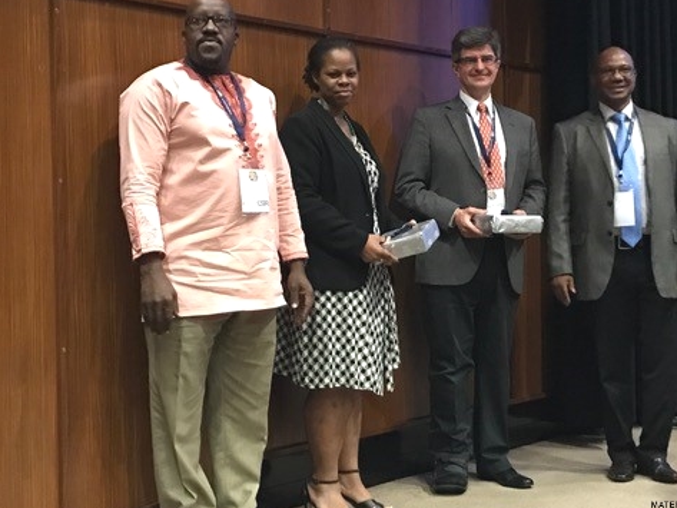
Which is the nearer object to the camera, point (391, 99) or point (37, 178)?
point (37, 178)

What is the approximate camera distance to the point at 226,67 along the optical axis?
111 inches

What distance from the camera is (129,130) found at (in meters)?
2.62

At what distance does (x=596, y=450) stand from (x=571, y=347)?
0.42 metres

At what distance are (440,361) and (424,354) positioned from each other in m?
0.34

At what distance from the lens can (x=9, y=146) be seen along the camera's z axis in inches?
99.7

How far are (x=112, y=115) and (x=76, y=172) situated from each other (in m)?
0.20

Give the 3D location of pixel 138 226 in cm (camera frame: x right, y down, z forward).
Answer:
(-48, -7, 255)

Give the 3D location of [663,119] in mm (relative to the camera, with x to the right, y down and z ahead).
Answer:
(1152, -477, 3751)

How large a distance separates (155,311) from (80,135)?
0.52 m

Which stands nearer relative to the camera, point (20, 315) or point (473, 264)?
point (20, 315)

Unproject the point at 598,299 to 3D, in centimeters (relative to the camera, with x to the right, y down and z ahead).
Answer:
(91, 16, 369)

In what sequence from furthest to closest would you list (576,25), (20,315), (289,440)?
(576,25) > (289,440) > (20,315)

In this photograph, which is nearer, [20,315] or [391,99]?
[20,315]

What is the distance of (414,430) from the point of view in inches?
149

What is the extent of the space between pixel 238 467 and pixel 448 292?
99cm

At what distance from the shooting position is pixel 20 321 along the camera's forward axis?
257 centimetres

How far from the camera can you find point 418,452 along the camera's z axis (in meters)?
3.79

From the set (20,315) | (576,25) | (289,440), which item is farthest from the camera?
(576,25)

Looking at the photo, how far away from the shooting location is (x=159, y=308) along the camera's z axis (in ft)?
8.39

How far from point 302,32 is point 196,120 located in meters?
0.84

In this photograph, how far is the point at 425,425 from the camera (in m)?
3.83

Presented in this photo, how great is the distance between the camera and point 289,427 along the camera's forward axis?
3.34m
